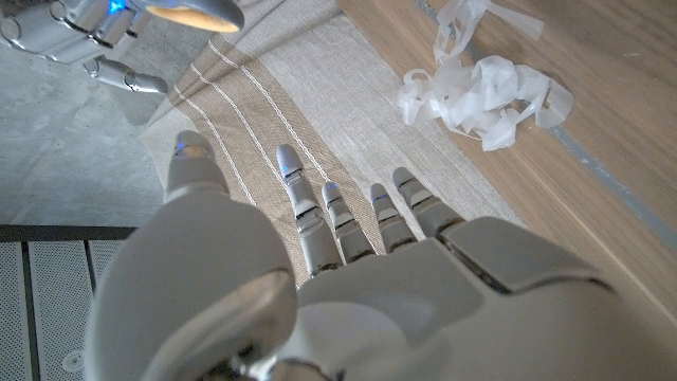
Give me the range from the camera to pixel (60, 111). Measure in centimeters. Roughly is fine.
79 centimeters.
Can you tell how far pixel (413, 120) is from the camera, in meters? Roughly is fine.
0.25 meters.
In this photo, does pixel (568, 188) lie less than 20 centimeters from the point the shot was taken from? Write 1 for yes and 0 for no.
0
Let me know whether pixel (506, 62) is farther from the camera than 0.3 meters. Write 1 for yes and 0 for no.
0
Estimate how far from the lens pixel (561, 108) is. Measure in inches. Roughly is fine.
8 inches.
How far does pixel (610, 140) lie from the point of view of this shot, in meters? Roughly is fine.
0.20 meters.
